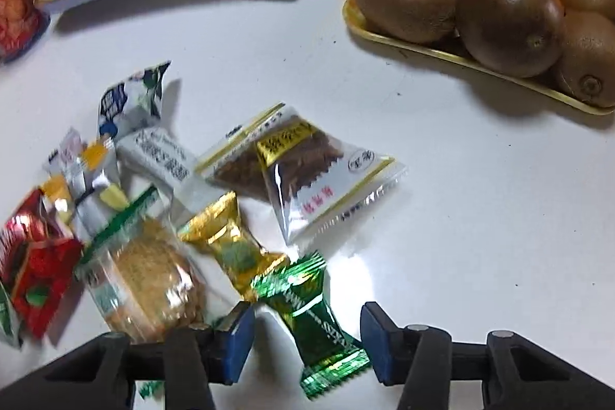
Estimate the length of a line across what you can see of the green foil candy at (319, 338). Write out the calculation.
True size ≈ 5.5 cm
Edges: (286, 268), (341, 382)
Size in the image = √((341 - 286)² + (382 - 268)²) = 127 px
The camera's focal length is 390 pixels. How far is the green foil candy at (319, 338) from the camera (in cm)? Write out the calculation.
Depth = focal length · true size / size in the image = 390 · 5.5 / 127 = 16.9 cm
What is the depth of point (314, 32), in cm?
23.8
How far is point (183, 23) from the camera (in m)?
0.26
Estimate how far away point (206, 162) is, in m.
0.19
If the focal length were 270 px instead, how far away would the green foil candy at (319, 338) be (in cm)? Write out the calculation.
Depth = focal length · true size / size in the image = 270 · 5.5 / 127 = 11.7 cm
